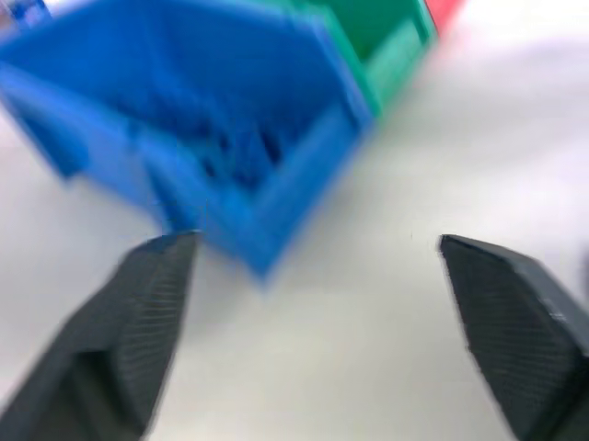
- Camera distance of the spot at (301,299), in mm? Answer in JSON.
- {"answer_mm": 168}
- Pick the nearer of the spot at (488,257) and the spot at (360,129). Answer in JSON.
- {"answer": "spot at (488,257)"}
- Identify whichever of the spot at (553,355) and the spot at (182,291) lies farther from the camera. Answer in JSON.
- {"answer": "spot at (182,291)"}
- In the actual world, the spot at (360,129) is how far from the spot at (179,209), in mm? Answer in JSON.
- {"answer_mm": 104}
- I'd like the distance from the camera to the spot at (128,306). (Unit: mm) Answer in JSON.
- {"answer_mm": 62}
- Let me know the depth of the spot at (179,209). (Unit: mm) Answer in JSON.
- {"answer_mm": 162}
